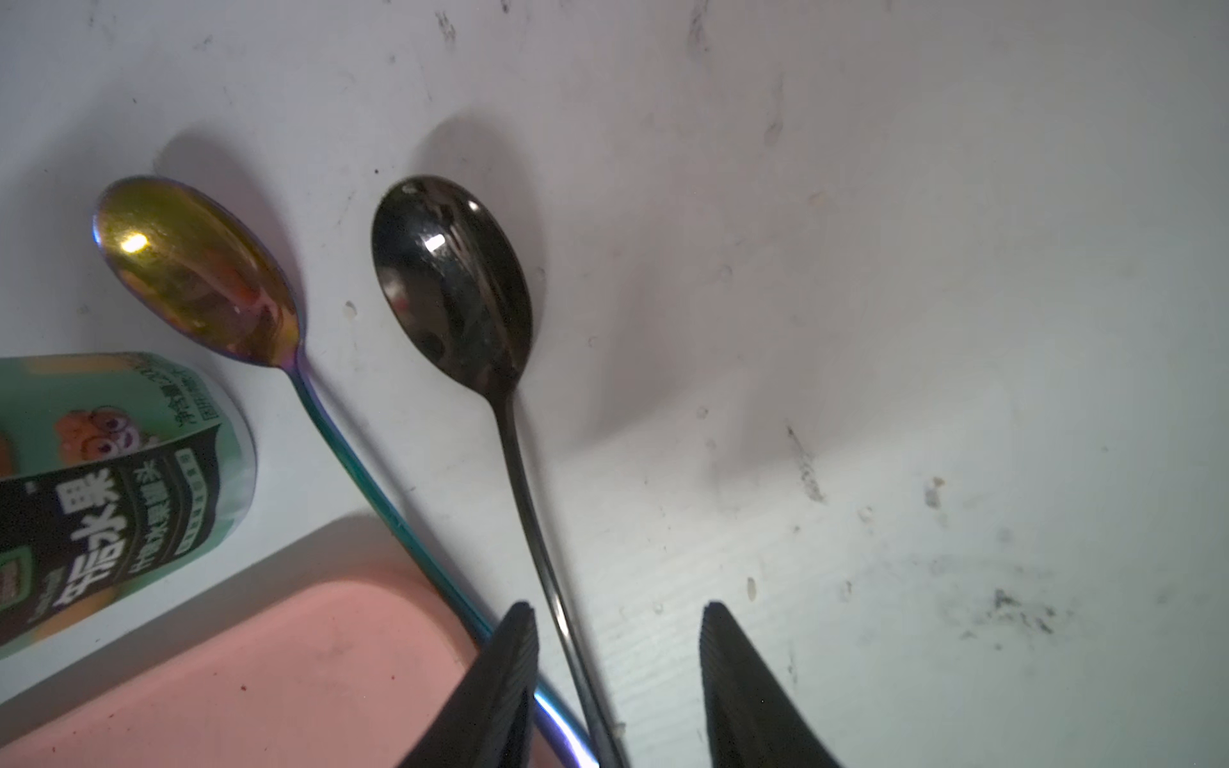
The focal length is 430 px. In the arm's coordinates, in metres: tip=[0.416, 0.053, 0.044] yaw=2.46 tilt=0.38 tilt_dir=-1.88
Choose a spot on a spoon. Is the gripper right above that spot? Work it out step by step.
Spoon: pixel (450, 276)
Where the gripper would land: (635, 548)
Error right in the image ≈ -0.042 m
Error up in the image ≈ 0.073 m
Image right, in the arm's axes = (cos(yaw), sin(yaw)) = (cos(2.46), sin(2.46)) = (-0.777, 0.630)
Image up, in the arm's axes = (-sin(yaw), cos(yaw)) = (-0.630, -0.777)
Move = error right * image right + error up * image up = -0.042 * (-0.777, 0.630) + 0.073 * (-0.630, -0.777) = (-0.013, -0.083) m
Target = tip + move = (0.416, 0.053) + (-0.013, -0.083) = (0.403, -0.030) m
Length of the move = sqrt((-0.013)^2 + (-0.083)^2) = 0.084 m
Lined up (within 0.02 m)? 0.084 >= 0.02, so no
